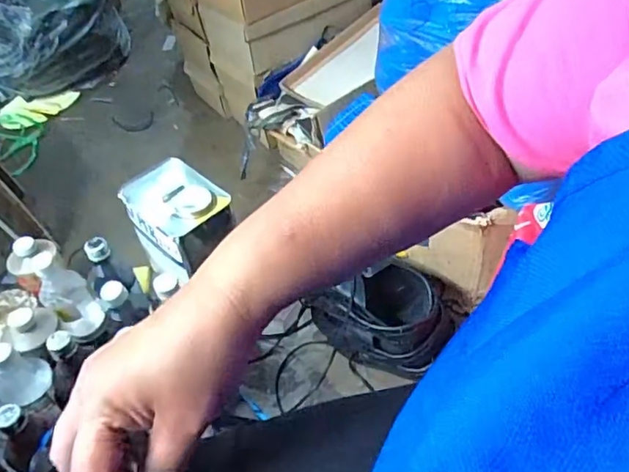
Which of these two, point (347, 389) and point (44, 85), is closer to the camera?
point (347, 389)

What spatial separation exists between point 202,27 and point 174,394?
1011 mm

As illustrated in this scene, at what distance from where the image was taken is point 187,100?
1.329 metres

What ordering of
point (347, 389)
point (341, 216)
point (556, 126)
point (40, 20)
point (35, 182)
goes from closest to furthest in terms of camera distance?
point (556, 126) → point (341, 216) → point (347, 389) → point (35, 182) → point (40, 20)

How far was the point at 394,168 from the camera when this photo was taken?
296 mm

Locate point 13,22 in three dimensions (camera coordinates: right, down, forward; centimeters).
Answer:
(-70.2, -50.1, 127.6)

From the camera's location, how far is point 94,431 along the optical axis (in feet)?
0.871

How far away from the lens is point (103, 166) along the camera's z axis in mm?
1212

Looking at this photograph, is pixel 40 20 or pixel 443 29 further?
pixel 40 20

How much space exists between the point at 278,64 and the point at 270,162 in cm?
20.8

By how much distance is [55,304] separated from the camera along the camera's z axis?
0.840 m

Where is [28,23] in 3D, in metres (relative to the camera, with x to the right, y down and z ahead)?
(-0.676, -0.505, 1.290)

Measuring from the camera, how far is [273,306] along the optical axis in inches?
11.55

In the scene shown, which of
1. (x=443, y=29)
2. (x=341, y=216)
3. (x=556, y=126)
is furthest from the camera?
(x=443, y=29)

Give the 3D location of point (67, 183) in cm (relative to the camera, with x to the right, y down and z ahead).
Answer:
(-52.2, -11.3, 117.8)

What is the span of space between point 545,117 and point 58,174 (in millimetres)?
1147

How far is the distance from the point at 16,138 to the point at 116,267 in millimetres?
640

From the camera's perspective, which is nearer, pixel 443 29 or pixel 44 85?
pixel 443 29

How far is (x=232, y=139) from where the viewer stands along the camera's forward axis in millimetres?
1217

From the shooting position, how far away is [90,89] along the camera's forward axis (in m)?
1.428

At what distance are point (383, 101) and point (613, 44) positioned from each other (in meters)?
0.130

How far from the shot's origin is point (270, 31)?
1029 mm

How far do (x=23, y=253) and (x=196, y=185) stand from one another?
0.979 ft
